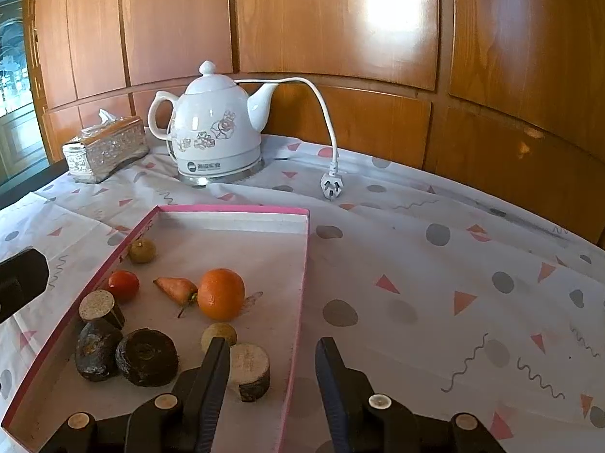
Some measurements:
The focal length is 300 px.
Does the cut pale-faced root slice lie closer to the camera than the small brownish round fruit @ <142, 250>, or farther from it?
Closer.

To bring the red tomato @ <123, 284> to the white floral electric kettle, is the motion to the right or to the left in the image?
Right.

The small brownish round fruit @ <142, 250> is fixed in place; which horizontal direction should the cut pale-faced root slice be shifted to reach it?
Left.

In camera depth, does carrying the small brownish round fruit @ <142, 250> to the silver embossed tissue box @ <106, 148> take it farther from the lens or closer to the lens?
Farther.

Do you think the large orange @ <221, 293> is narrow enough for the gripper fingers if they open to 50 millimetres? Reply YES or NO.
YES.

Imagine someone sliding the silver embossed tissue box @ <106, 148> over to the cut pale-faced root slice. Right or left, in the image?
Right.

